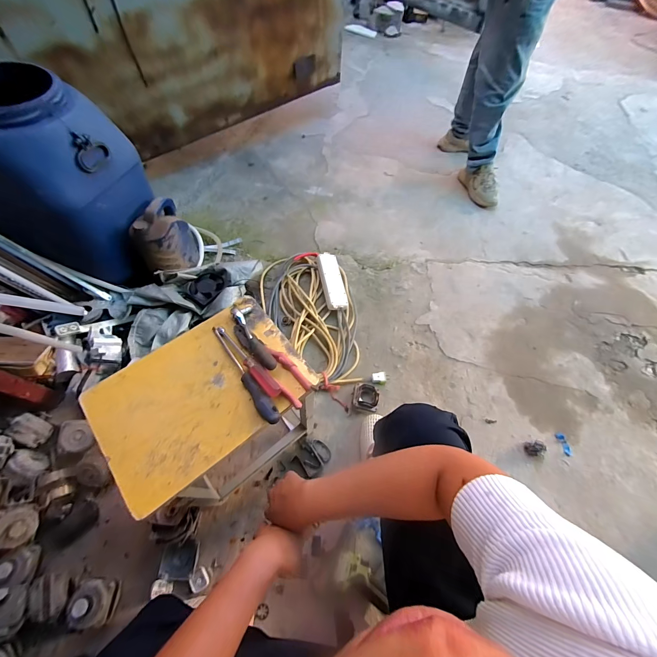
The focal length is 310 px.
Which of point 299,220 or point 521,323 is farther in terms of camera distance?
point 299,220

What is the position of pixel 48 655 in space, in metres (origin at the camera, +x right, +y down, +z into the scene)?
(-0.593, 0.692, 0.654)

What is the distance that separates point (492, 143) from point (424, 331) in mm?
930

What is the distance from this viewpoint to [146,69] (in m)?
1.090

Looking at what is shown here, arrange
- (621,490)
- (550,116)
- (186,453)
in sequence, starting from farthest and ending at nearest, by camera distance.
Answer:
(550,116)
(621,490)
(186,453)

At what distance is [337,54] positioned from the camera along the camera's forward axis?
1.491 m

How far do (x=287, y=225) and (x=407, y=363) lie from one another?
2.624 ft

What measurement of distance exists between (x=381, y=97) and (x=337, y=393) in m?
1.828

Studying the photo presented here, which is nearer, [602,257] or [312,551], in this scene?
[312,551]

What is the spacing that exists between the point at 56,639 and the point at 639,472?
1.538 m

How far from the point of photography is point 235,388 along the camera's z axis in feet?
1.742

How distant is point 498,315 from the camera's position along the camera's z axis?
1133mm

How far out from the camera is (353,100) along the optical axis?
1.802 metres

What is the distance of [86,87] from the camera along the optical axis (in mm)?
1020

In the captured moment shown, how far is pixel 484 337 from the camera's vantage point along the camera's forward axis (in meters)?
1.100

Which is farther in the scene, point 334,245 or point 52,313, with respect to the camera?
point 334,245

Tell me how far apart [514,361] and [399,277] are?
1.638ft

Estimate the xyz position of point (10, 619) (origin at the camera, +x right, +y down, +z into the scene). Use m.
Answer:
(-0.619, 0.565, 0.601)

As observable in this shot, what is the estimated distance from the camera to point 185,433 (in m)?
0.494

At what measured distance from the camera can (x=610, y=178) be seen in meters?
1.566

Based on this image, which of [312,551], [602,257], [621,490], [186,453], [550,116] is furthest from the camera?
[550,116]

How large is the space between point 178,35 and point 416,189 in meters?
1.108

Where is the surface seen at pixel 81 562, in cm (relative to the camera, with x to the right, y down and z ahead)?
(-59.0, 55.9, 73.9)
